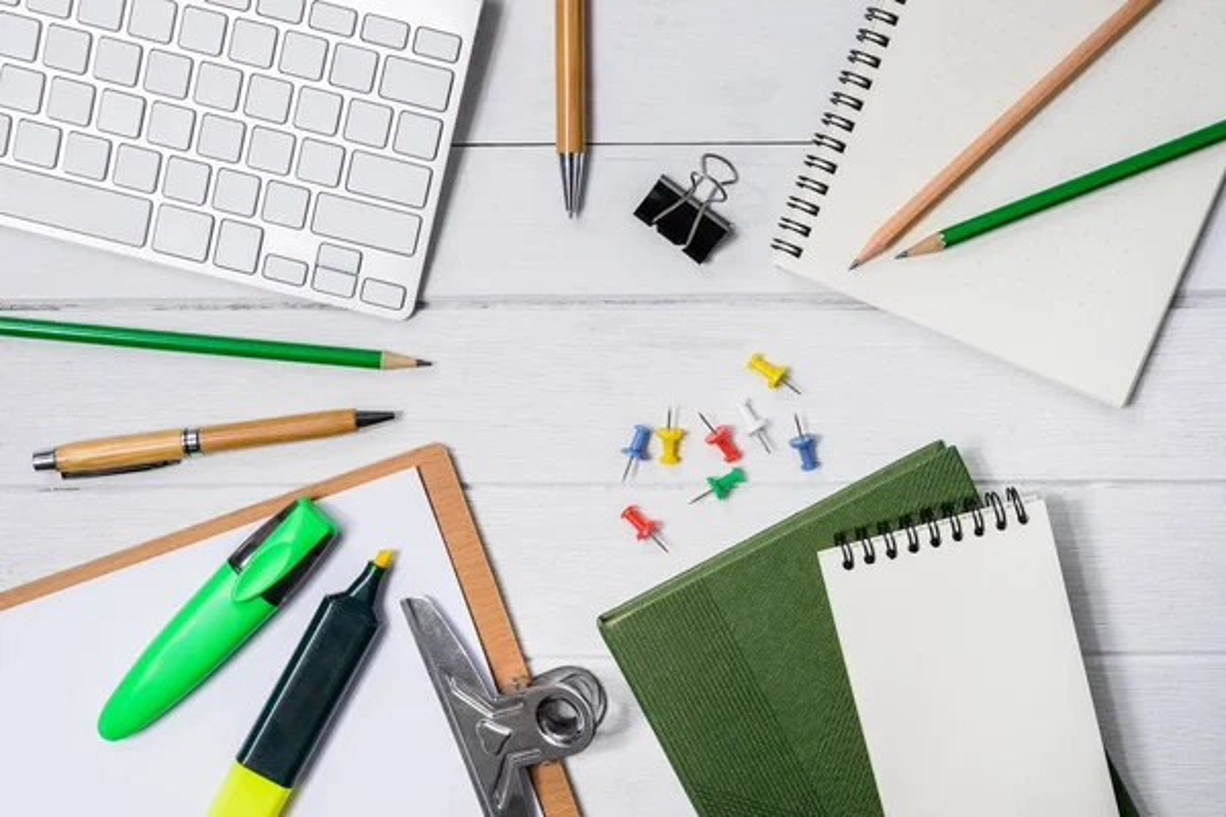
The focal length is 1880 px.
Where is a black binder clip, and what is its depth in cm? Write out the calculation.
Pixel: (691, 209)
Endpoints: (667, 237), (730, 162)
Size in pixels = sqrt((730 - 667)^2 + (237 - 162)^2) = 98 px
Physical size: about 3.7 cm
Depth = focal length * physical size / size in pixels = 1880 * 3.7 / 98 = 71.0 cm
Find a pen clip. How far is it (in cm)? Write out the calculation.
Pixel: (117, 470)
Endpoints: (60, 476), (180, 460)
Size in pixels = sqrt((180 - 60)^2 + (476 - 460)^2) = 121 px
Physical size: about 4.6 cm
Depth = focal length * physical size / size in pixels = 1880 * 4.6 / 121 = 71.5 cm
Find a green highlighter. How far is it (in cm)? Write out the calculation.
Pixel: (219, 617)
Endpoints: (103, 736), (321, 511)
Size in pixels = sqrt((321 - 103)^2 + (736 - 511)^2) = 313 px
Physical size: about 11.7 cm
Depth = focal length * physical size / size in pixels = 1880 * 11.7 / 313 = 70.3 cm
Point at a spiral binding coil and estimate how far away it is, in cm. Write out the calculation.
Pixel: (932, 527)
Endpoints: (842, 552), (1024, 505)
Size in pixels = sqrt((1024 - 842)^2 + (552 - 505)^2) = 188 px
Physical size: about 7.0 cm
Depth = focal length * physical size / size in pixels = 1880 * 7.0 / 188 = 70.0 cm
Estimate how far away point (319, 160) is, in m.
0.695
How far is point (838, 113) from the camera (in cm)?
70.3
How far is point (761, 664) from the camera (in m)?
0.707
